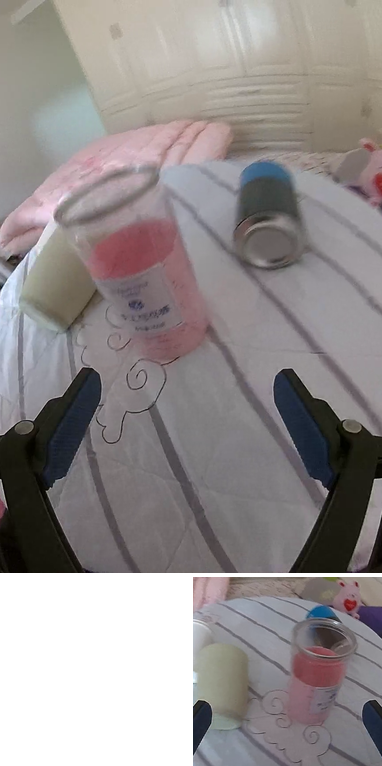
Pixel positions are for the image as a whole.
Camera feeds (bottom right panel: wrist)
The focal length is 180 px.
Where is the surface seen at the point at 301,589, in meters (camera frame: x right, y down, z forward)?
(0.111, -0.634, 1.317)

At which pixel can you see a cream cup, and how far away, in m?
(223,685), 0.213 m

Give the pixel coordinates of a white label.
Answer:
(323, 700)

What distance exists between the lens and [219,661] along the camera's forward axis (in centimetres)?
22.7

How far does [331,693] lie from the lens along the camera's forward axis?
20.2 cm

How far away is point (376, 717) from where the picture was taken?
92mm

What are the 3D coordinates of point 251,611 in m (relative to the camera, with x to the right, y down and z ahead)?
(-0.086, -0.143, 0.415)

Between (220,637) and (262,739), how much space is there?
221mm

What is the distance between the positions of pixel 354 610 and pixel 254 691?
1.862ft

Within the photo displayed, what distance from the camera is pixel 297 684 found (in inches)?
7.94

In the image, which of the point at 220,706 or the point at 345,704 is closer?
the point at 220,706

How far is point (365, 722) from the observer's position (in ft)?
0.34

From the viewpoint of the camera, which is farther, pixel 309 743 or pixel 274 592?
pixel 274 592

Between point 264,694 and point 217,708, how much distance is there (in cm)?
9.3

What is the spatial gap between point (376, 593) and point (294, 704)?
124.3 cm

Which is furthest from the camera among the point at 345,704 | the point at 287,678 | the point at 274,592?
the point at 274,592

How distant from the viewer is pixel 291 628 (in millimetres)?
385

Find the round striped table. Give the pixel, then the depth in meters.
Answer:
(260,765), 0.207 meters

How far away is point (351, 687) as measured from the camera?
11.66 inches

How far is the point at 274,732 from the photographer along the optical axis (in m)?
0.24
